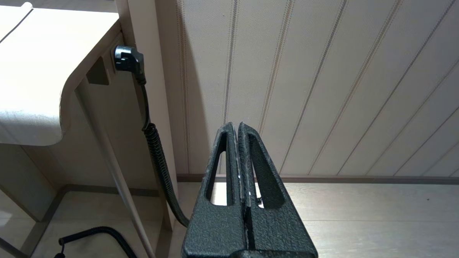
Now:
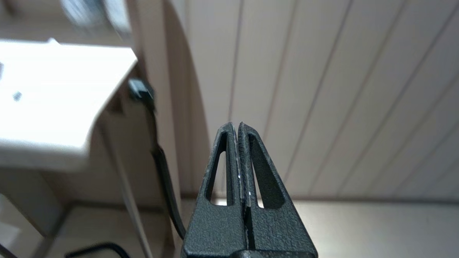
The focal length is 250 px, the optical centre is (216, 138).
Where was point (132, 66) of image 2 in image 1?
[115, 26]
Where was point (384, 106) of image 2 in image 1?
[392, 79]
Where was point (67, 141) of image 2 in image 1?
[37, 111]
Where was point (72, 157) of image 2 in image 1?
[42, 128]
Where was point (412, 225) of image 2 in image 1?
[413, 204]
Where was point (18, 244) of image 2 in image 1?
[11, 231]
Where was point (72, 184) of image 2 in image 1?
[64, 168]
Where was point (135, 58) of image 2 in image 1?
[118, 17]
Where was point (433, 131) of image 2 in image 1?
[441, 106]
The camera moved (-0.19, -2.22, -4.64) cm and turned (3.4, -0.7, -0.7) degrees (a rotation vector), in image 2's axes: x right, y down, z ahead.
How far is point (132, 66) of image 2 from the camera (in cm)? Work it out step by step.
In image 1: (115, 26)
Lens distortion: small
With the camera's turn undone = (115, 26) rotated by (-3.4, 0.7, 0.7) degrees = (122, 43)
Parallax in y = 43 - 66 = -23 px
Pixels from centre = 43 - 138 = -95 px
Depth = (focal length · move down - pixels from centre · move ahead) / parallax = (250 · (-2.22) - (-95) · (-4.64)) / (-23) = (-555 - 440.8) / (-23) = -995.8 / (-23) = 43.3 cm
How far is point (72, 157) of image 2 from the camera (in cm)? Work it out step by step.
In image 1: (42, 128)
Lens distortion: small
With the camera's turn undone = (42, 128) rotated by (-3.4, 0.7, 0.7) degrees = (47, 141)
Parallax in x = 47 - 72 = -25 px
Pixels from centre = 47 - 216 = -169 px
Depth = (focal length · move right - pixels from centre · move ahead) / parallax = (250 · (-0.19) - (-169) · (-4.64)) / (-25) = (-47.5 - 784.16) / (-25) = -831.66 / (-25) = 33.3 cm
